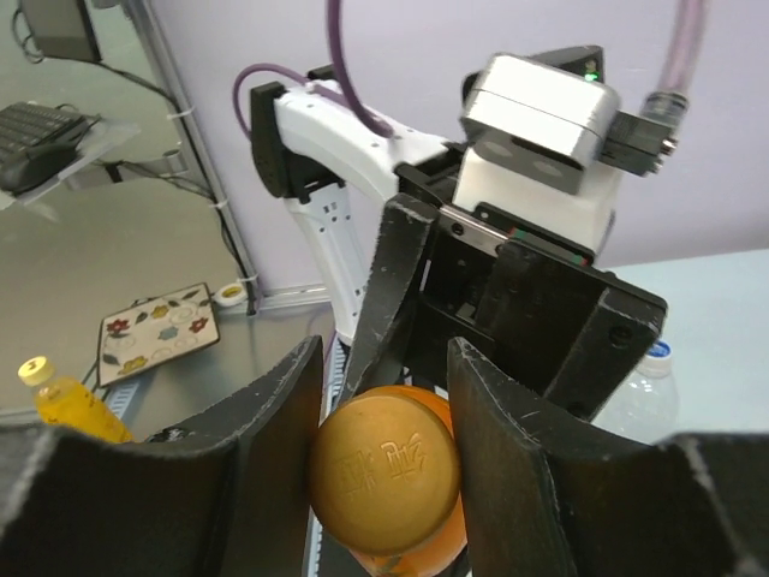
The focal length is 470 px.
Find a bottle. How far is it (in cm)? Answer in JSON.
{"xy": [65, 402], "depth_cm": 53.6}
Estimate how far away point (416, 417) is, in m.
0.115
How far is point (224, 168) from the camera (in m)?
0.785
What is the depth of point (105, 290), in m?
1.050
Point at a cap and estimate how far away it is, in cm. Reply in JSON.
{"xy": [382, 456], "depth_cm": 11.1}
